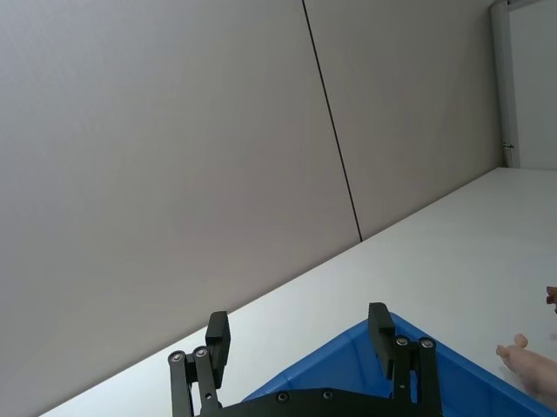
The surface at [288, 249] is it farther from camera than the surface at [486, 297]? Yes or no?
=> Yes.
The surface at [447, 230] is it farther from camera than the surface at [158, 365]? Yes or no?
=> Yes.
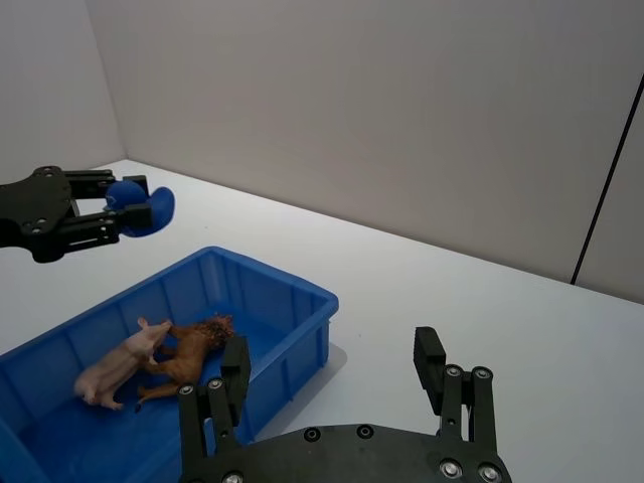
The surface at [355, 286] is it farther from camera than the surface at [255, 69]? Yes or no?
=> No.
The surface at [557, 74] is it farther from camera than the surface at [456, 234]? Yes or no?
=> No.
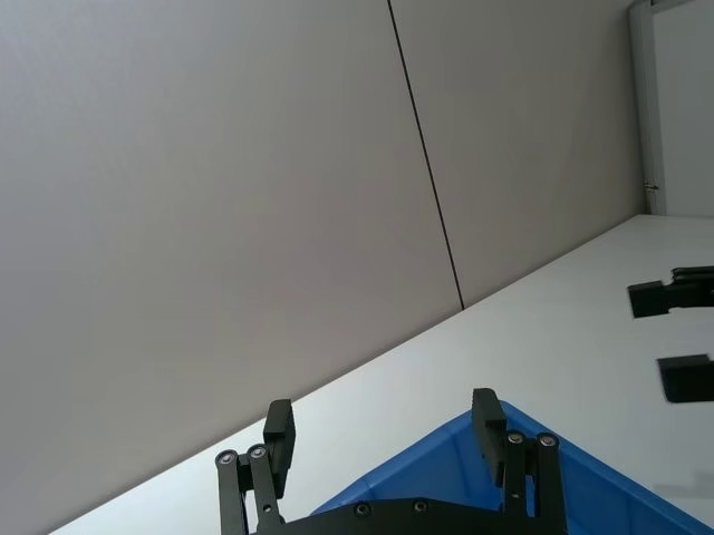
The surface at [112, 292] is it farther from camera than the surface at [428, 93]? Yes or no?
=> No.
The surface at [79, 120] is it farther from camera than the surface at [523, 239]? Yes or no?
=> No.
